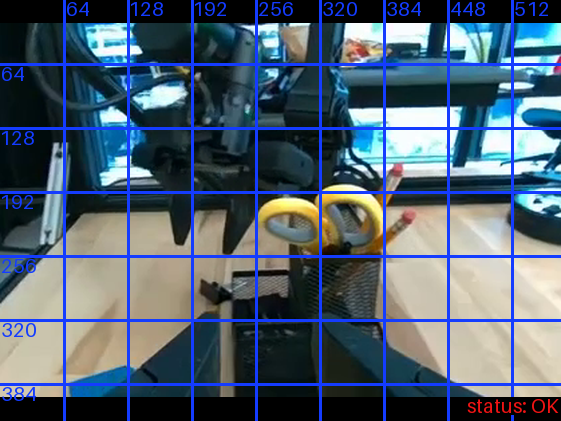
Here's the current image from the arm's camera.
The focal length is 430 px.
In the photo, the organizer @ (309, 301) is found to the right of the gripper.
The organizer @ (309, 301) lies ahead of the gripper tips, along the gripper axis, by one hundred seventy-eight millimetres.
